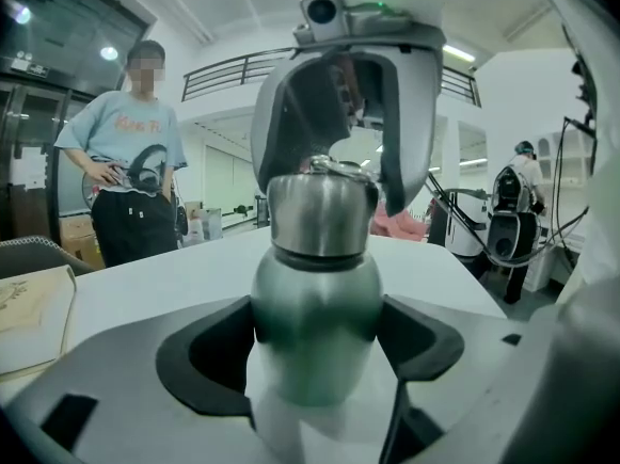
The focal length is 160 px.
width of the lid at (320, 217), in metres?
About 0.050 m across.
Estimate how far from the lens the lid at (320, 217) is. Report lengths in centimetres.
Maybe 6.8 cm.
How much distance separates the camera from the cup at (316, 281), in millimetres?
That's 71 mm.
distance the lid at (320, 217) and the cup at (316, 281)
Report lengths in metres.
Just about 0.029 m.
